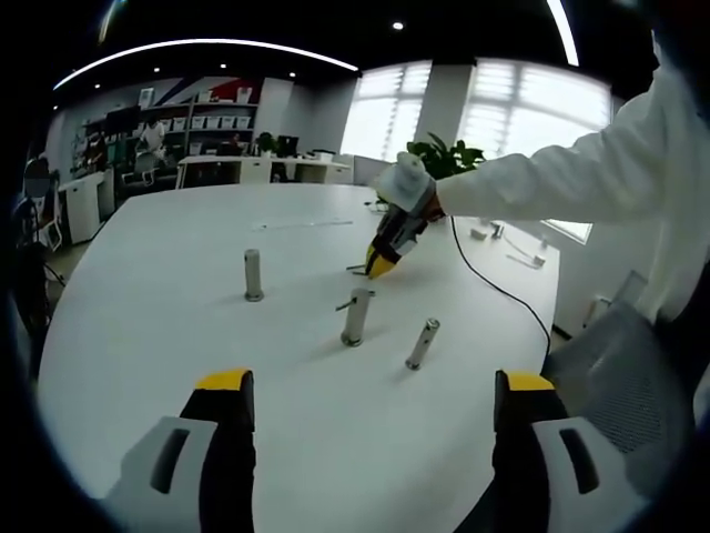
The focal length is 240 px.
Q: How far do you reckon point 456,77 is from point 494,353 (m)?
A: approx 3.189 m
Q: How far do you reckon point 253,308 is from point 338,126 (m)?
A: approx 4.609 m
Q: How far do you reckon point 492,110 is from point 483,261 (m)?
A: approx 2.432 m
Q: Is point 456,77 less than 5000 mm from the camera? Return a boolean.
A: true
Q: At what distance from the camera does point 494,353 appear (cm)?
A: I'd say 28.0 cm.
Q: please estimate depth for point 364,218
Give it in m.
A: Its depth is about 0.724 m.
